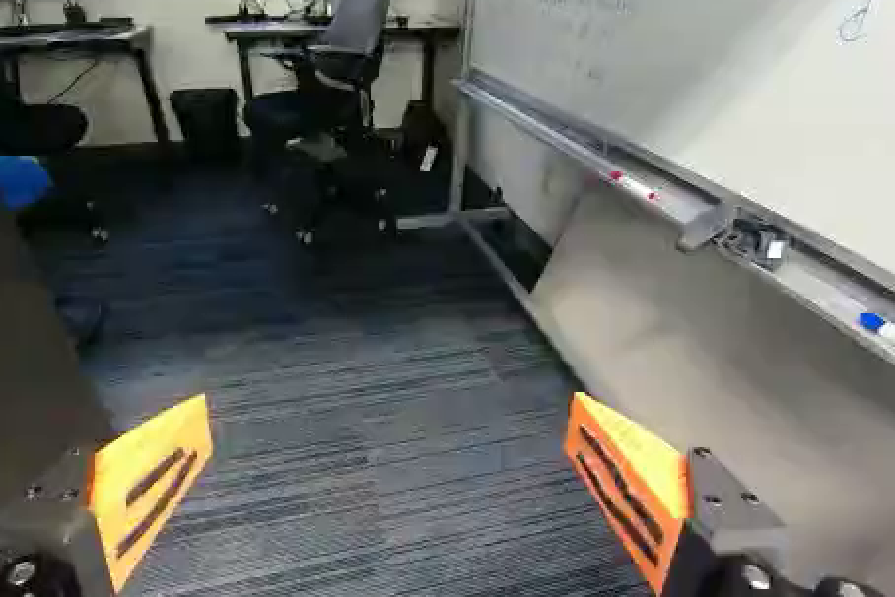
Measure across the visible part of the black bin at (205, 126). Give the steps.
Actual span ≈ 41.9 cm
Edge pixels: (205, 89), (205, 162)
Apparent span = 162 − 89 = 73 px
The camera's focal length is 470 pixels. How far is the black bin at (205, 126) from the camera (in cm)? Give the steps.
Distance = focal length × actual span / apparent span = 470 × 41.9 / 73 = 269.8 cm
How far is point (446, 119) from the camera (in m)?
2.964
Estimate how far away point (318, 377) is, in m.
1.442
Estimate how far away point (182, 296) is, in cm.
177.7
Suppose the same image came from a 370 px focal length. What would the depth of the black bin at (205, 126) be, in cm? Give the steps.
Distance = focal length × actual span / apparent span = 370 × 41.9 / 73 = 212.4 cm
